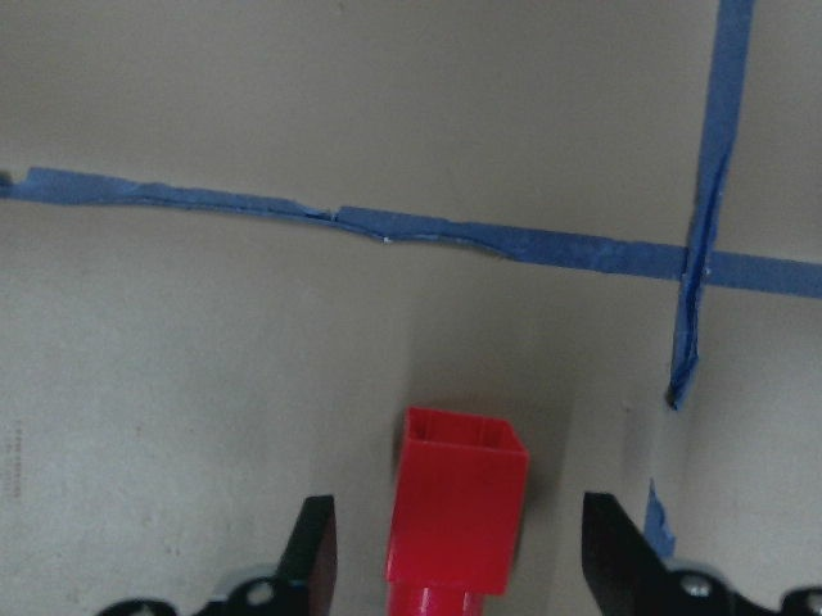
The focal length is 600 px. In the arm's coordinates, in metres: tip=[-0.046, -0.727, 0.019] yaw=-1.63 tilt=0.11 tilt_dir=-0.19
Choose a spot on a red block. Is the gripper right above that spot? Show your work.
Red block: pixel (459, 515)
Spot straight below the gripper: (457, 522)
Offset right in the picture: about 0.000 m
Offset up in the picture: about 0.006 m
Picture right, in the arm's axes = (cos(yaw), sin(yaw)) = (cos(-1.63), sin(-1.63)) = (-0.059, -0.998)
Picture up, in the arm's axes = (-sin(yaw), cos(yaw)) = (0.998, -0.059)
Move = offset right * picture right + offset up * picture up = 0.000 * (-0.059, -0.998) + 0.006 * (0.998, -0.059) = (0.006, 0.000) m
Target = tip + move = (-0.046, -0.727) + (0.006, 0.000) = (-0.040, -0.727) m
Distance to move = sqrt(0.006^2 + 0.000^2) = 0.006 m
Lined up (within 0.02 m)? 0.006 < 0.02, so yes
